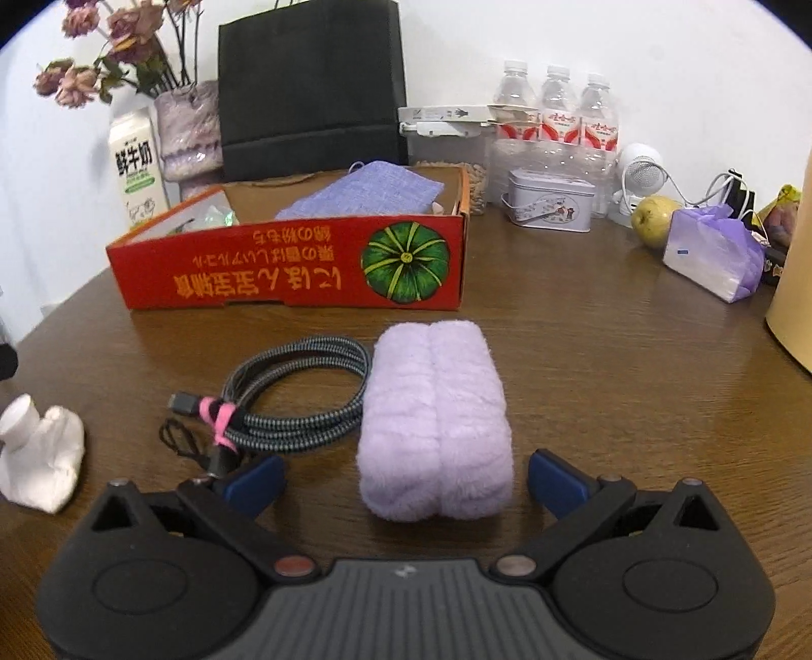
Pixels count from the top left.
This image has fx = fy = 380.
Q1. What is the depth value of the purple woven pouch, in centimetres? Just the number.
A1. 30.4

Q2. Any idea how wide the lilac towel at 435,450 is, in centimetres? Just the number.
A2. 5.1

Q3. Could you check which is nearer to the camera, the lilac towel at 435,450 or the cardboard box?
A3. lilac towel

